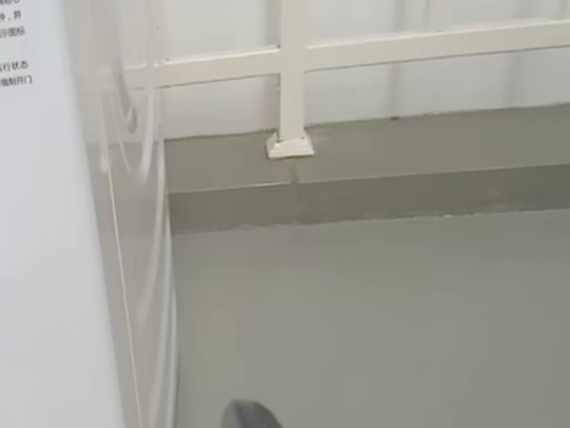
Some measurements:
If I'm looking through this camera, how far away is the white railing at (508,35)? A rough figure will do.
roughly 1.18 meters
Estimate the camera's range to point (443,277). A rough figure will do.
roughly 0.99 meters
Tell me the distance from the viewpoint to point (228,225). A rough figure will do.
roughly 1.11 meters
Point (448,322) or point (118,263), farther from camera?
point (448,322)
